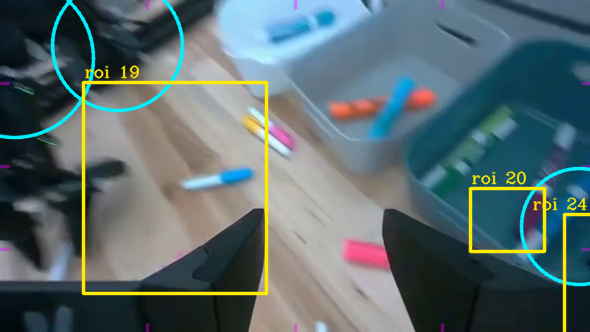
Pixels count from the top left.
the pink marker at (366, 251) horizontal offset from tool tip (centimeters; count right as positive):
5
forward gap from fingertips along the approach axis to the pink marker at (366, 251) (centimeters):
13
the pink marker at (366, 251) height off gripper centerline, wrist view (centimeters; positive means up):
-11
